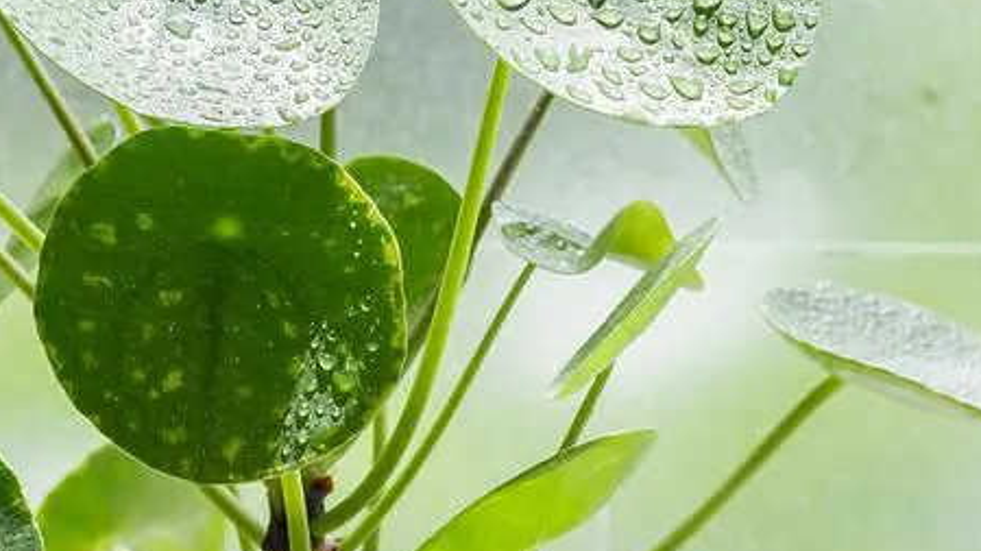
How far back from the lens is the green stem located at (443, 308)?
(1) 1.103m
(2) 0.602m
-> 2
